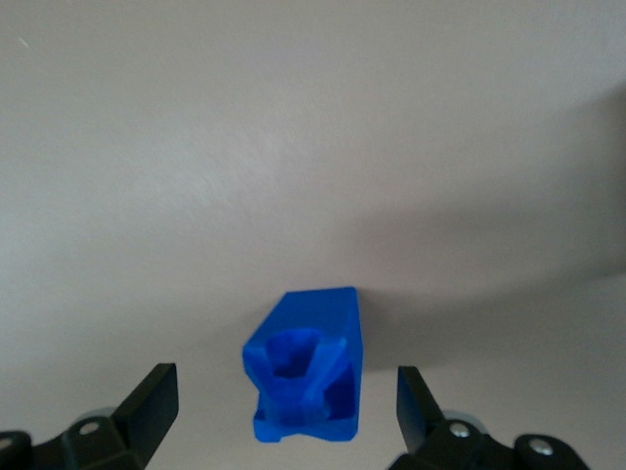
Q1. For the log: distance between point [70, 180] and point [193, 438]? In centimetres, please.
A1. 18.9 cm

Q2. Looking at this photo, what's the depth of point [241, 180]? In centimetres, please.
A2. 22.7 cm

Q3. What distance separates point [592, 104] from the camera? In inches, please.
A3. 7.7 in

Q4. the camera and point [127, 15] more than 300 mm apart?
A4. no

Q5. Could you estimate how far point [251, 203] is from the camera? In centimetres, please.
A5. 22.8 cm

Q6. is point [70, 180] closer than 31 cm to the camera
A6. yes

